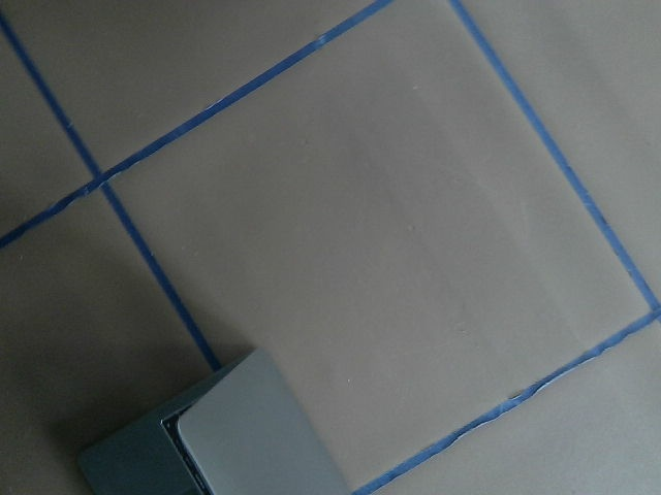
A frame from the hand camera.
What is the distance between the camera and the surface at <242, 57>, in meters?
I'd say 0.481 meters.
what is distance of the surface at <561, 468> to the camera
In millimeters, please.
Roughly 465 millimeters from the viewpoint.
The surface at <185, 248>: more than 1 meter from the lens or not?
No
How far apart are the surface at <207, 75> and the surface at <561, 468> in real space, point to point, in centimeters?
Close to 52.1 centimeters.
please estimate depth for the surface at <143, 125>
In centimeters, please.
I'd estimate 48.3 centimeters.
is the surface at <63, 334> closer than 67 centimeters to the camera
Yes
